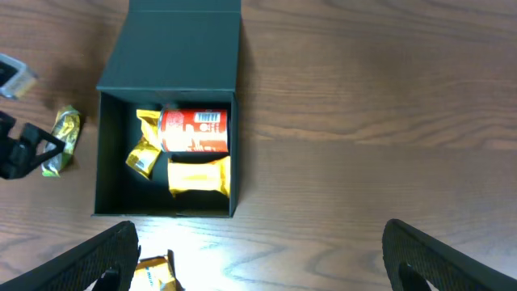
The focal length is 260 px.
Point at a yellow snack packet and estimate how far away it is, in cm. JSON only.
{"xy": [205, 177], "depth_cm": 41.0}
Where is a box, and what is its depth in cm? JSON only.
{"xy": [171, 67], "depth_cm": 39.5}
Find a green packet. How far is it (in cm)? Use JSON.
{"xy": [65, 130], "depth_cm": 42.1}
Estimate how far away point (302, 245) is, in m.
0.440
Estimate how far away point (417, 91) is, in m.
0.458
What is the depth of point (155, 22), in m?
0.449
